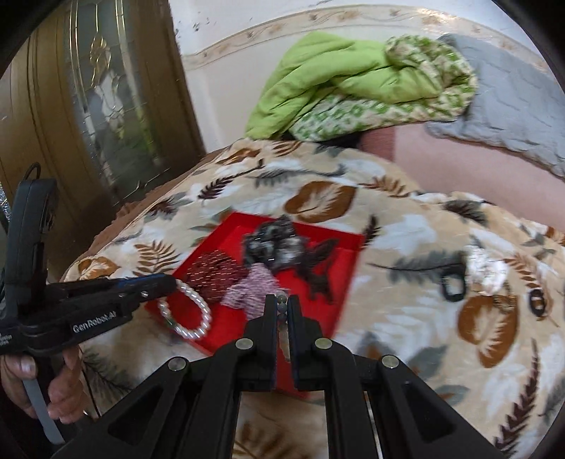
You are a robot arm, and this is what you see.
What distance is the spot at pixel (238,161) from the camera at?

627 mm or so.

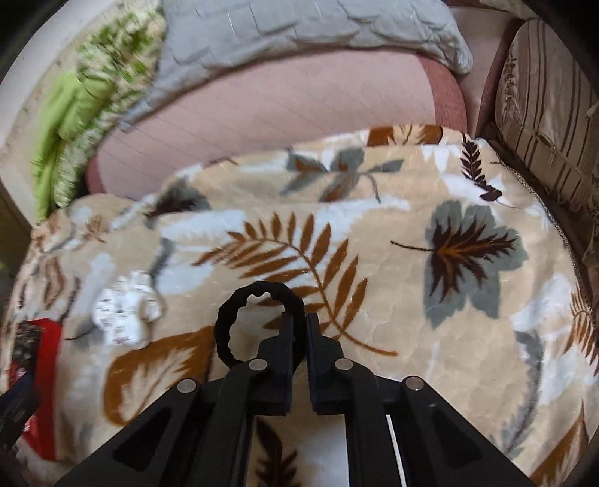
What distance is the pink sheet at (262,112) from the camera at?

288 mm or so.

